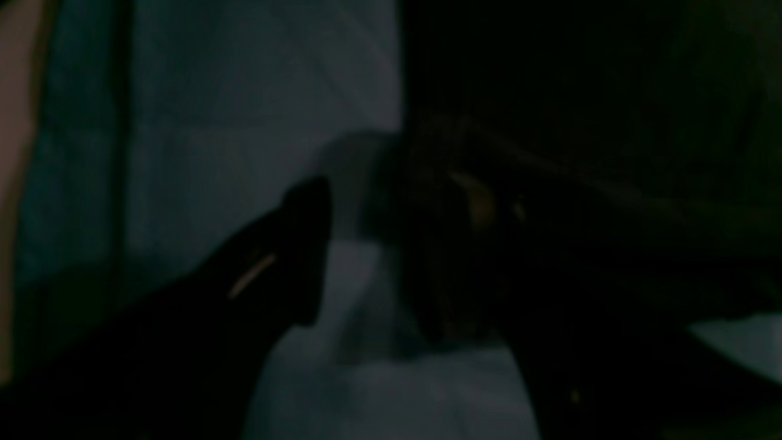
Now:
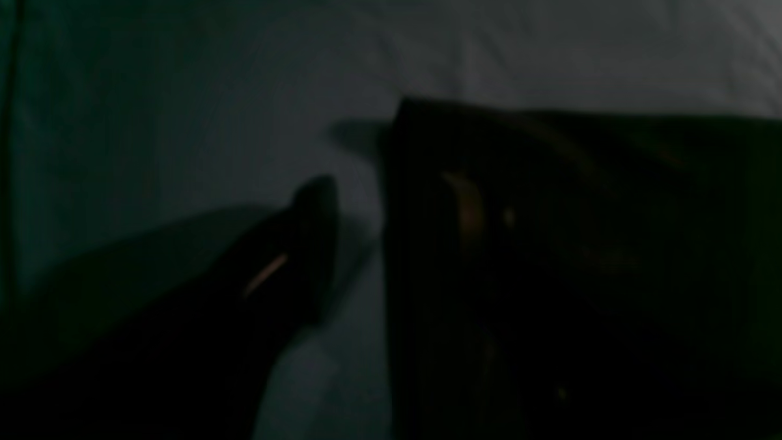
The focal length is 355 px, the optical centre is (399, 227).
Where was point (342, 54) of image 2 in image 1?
out of view
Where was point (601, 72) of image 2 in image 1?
out of view
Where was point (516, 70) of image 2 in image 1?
out of view
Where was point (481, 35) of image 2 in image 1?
out of view
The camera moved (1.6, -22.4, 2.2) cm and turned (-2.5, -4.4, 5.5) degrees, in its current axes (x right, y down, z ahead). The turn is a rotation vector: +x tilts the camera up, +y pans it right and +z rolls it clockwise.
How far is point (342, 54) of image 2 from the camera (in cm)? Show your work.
In image 1: out of view, so can't triangulate
Depth ≈ 13.8 cm
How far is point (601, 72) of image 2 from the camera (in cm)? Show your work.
In image 1: out of view, so can't triangulate
Depth ≈ 15.4 cm
